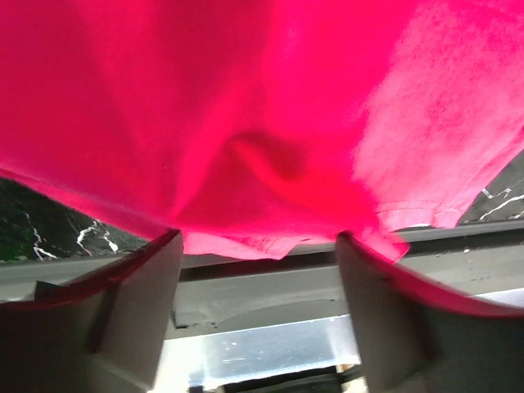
Camera-to-cloth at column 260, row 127 range, in mm? Just the number.
100
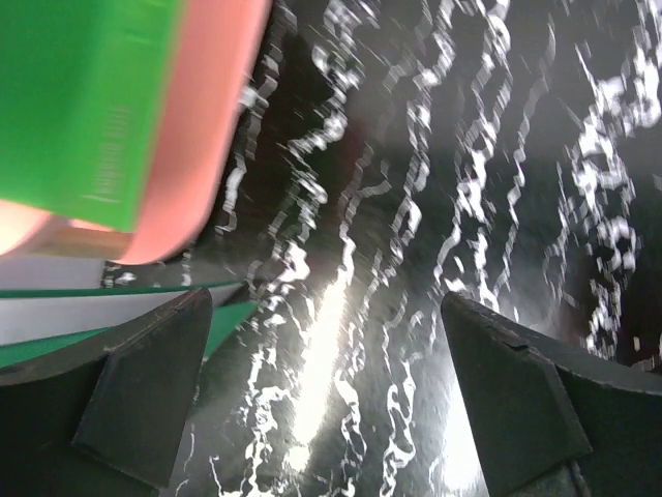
Camera-to-green folder at column 86, row 62 range, in mm? Just the number.
246
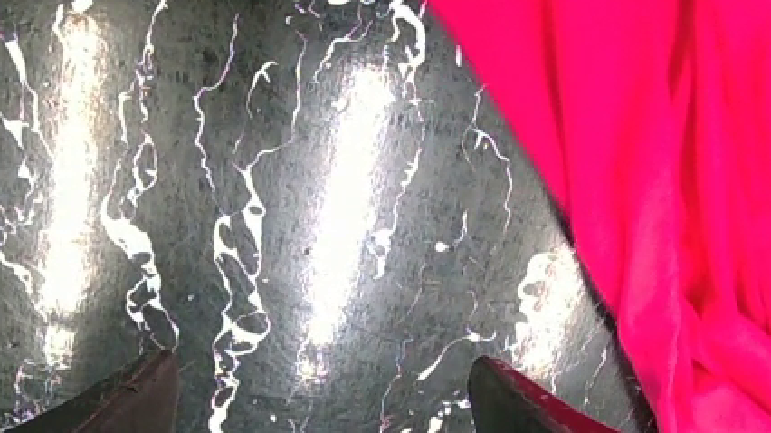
Camera-to-cloth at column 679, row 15 range, in mm? Just the number.
325
